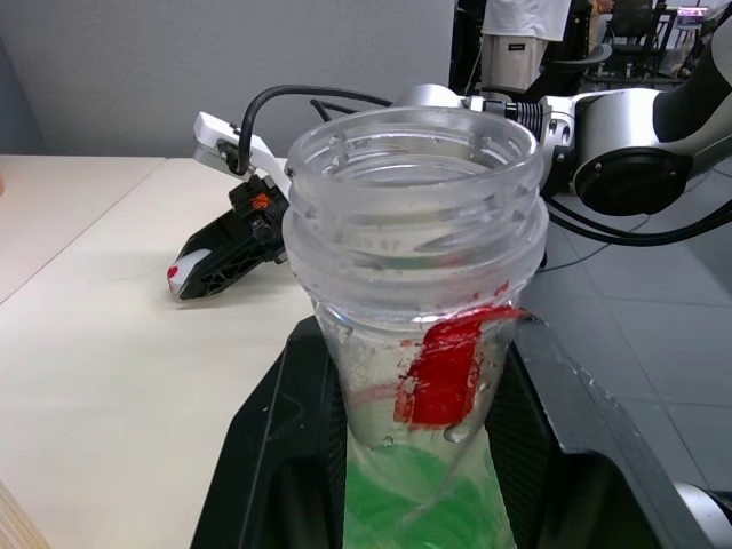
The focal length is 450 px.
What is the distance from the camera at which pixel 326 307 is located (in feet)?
0.214

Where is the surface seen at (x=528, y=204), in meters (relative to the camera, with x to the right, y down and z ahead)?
(0.023, -0.010, 0.063)

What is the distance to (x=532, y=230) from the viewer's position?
64 millimetres

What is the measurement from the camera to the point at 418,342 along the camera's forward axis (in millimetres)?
64

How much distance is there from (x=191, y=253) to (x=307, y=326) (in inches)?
11.39

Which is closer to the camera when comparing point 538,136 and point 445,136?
point 445,136

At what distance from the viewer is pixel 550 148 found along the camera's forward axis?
29.5 centimetres

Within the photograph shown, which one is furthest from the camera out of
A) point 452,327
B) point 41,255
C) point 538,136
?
point 41,255

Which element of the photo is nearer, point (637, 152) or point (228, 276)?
point (637, 152)

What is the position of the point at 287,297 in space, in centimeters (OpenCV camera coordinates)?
(-6.0, 1.9, 35.2)

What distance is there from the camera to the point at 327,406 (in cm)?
6.4

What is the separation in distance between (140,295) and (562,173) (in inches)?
12.78

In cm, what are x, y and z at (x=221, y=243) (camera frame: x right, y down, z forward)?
(-10.6, -2.3, 33.7)

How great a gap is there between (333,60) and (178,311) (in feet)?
1.384

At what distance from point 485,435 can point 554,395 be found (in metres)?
0.022

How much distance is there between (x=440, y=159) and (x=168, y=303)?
0.316 m

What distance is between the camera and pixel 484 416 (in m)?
0.075

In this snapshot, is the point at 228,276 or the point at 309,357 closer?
the point at 309,357

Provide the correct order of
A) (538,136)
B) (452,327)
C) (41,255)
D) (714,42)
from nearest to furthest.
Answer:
(452,327)
(714,42)
(538,136)
(41,255)

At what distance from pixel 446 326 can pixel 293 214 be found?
0.027 m

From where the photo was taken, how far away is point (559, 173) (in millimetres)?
303

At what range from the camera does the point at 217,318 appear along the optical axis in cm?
33.1

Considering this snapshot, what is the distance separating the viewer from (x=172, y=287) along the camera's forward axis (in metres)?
0.336
